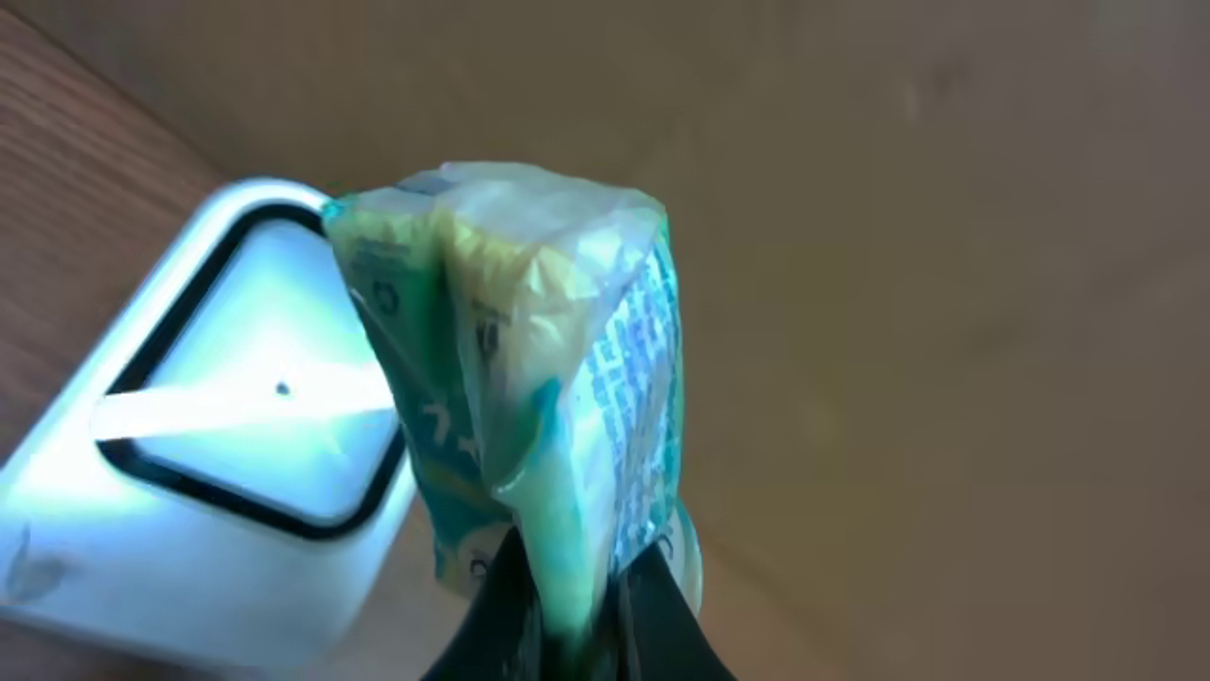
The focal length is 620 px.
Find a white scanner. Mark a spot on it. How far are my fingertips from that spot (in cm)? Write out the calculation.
Where the fingertips would meet: pixel (598, 564), depth ≈ 9.5 cm
White scanner: pixel (208, 471), depth ≈ 15.5 cm
Ahead = object depth − fingertip depth = 15.5 − 9.5 = 6.0 cm
Right of the fingertips ≈ -9.9 cm
Down from the fingertips ≈ -0.1 cm
Straight-line distance = √(ahead² + right² + down²) = √(6.0² + (-9.9)² + (-0.1)²) = 11.6 cm
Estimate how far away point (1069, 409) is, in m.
0.25
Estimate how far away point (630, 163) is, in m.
0.23
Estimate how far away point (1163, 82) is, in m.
0.17
